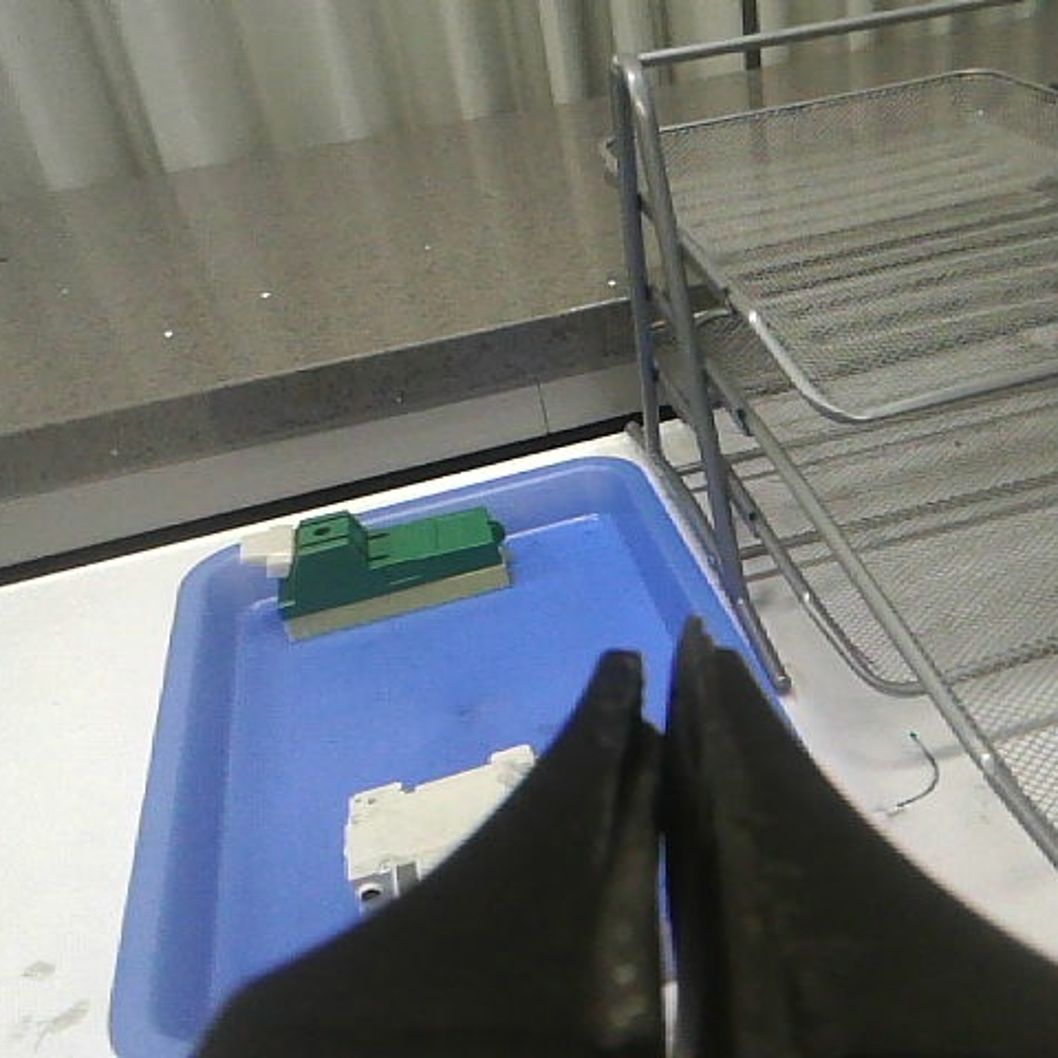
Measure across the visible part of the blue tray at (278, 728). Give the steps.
Real span: about 30.5 cm
Edges: (138, 846), (651, 488)
Apparent span = sqrt((651 - 138)^2 + (846 - 488)^2) = 626 px
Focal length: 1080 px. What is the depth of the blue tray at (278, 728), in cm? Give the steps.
Depth = focal length * real span / apparent span = 1080 * 30.5 / 626 = 52.6 cm
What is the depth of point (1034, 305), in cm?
45.4
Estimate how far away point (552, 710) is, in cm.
50.8
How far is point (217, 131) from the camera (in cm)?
117.2
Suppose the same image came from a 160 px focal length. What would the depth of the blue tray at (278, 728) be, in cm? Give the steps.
Depth = focal length * real span / apparent span = 160 * 30.5 / 626 = 7.8 cm
